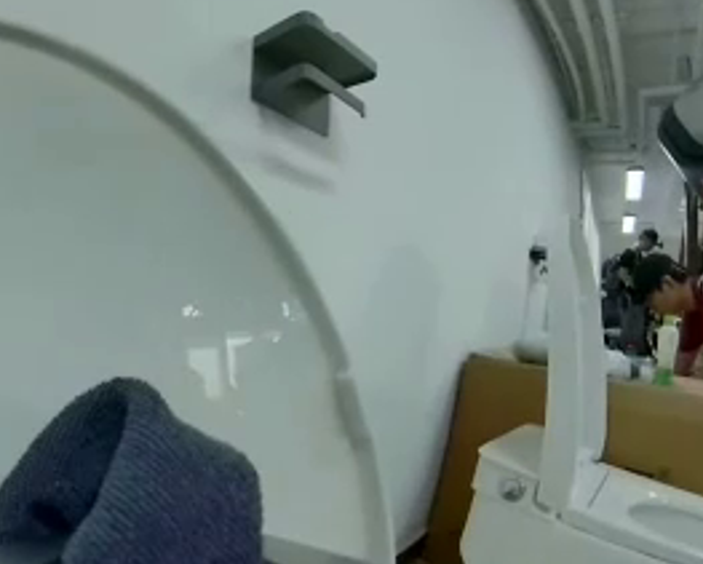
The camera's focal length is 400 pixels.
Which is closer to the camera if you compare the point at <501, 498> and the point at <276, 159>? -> the point at <276, 159>
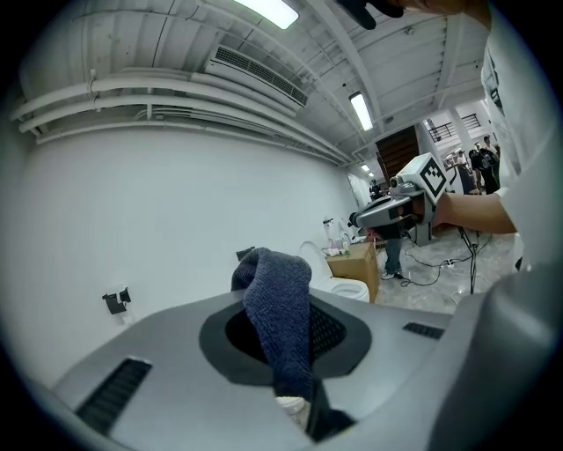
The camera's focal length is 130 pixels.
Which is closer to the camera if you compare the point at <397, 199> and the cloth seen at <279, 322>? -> the cloth seen at <279, 322>
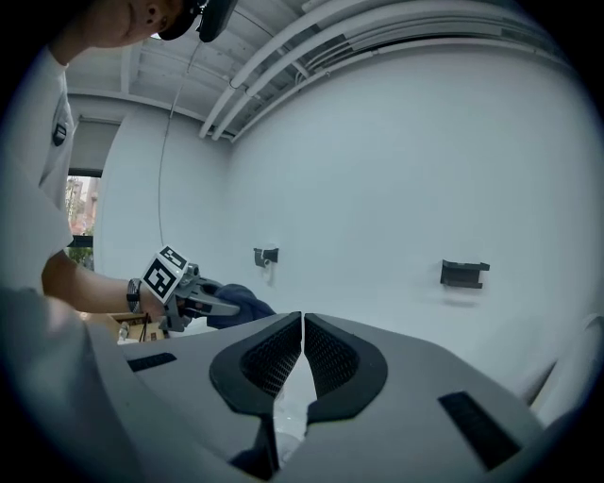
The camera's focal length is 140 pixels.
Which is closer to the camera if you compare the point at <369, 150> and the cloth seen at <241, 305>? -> the cloth seen at <241, 305>
